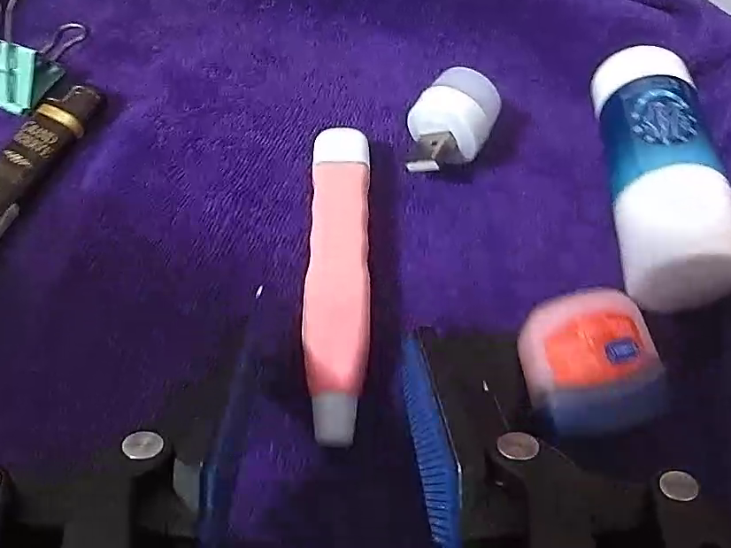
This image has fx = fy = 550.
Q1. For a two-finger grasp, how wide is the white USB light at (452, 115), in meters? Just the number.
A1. 0.024

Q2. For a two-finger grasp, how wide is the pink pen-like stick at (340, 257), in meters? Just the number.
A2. 0.017

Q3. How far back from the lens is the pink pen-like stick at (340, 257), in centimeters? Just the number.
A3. 13.6

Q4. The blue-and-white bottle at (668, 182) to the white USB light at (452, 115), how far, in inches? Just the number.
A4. 2.5

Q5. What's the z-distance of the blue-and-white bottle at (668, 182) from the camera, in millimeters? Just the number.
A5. 120

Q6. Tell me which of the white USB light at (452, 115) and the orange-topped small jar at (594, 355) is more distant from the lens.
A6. white USB light

